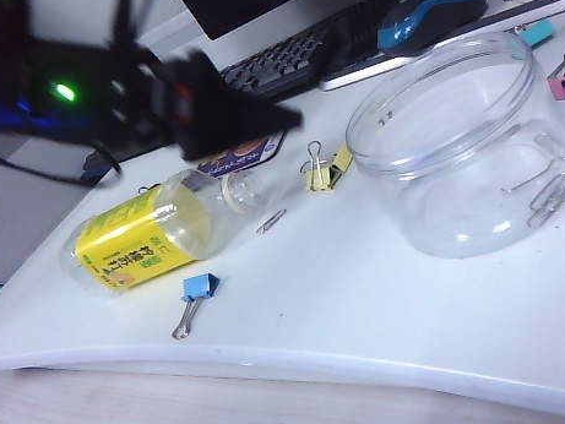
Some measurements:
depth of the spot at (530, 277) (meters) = 0.238
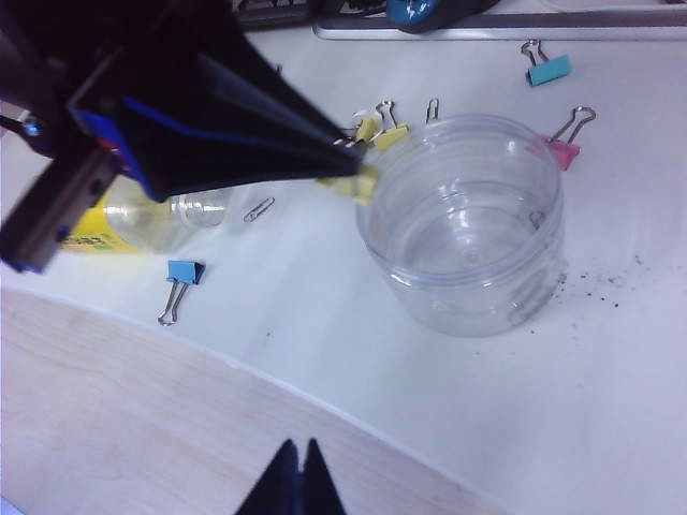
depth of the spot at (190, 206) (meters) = 0.344
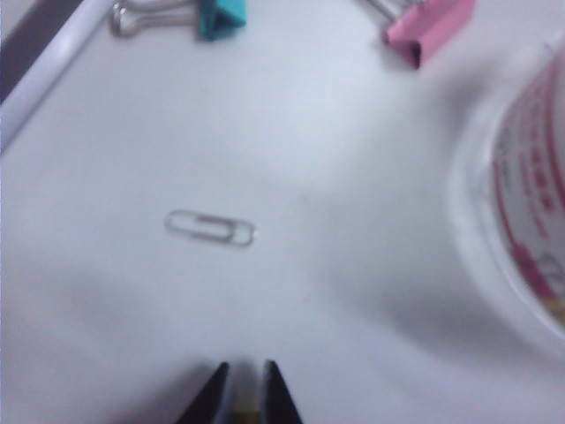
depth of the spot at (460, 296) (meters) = 0.113
